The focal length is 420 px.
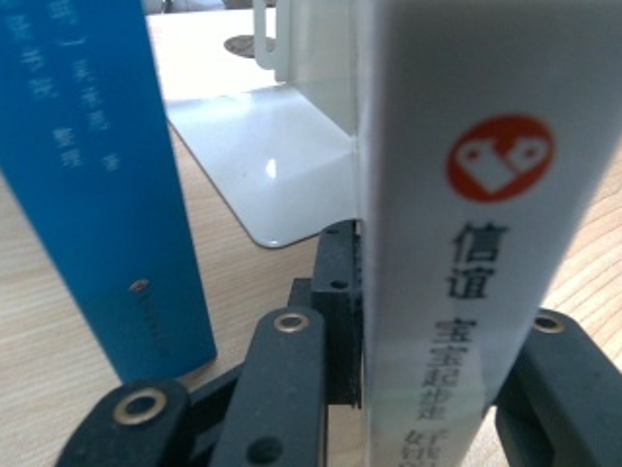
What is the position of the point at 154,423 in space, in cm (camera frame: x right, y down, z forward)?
(-2.0, 2.5, 5.6)

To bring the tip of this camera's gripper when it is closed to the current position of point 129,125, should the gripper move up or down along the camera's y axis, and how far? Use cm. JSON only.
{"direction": "up", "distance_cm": 2.7}

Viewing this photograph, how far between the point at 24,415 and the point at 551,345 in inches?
5.49

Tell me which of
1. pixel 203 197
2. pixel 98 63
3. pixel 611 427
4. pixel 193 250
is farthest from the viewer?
pixel 203 197

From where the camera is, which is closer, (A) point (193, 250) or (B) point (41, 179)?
(B) point (41, 179)

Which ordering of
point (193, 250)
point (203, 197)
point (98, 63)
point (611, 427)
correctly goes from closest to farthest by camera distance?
point (611, 427), point (98, 63), point (193, 250), point (203, 197)

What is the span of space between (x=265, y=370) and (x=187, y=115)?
21.7 cm

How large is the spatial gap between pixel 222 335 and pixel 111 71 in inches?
3.94

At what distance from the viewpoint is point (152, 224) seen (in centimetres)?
9.4

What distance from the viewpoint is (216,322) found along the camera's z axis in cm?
15.3

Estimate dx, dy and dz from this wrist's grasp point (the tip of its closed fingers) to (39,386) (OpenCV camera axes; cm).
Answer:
(-10.1, 3.8, 2.1)

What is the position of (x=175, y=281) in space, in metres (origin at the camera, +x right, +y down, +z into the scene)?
(-0.033, 0.012, 0.109)

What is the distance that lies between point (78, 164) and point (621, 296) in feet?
0.683

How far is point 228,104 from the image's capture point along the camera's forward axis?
26.2 cm

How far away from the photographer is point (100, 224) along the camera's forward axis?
0.285 ft

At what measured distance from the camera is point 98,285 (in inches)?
3.78

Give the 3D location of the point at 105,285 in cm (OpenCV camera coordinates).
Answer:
(-4.5, 1.1, 9.7)

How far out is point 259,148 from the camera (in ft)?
0.755

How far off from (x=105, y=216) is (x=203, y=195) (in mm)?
116

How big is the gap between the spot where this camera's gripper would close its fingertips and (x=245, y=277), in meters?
0.073

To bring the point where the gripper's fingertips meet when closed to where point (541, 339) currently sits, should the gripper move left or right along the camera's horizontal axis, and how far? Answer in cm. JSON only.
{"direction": "right", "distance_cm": 1.7}

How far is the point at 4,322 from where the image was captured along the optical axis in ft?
0.485

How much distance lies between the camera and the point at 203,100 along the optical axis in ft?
0.864

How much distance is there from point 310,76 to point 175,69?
3.85 inches

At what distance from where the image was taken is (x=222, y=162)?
8.63 inches

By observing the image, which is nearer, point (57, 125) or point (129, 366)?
point (57, 125)

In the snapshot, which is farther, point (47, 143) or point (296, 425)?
point (47, 143)
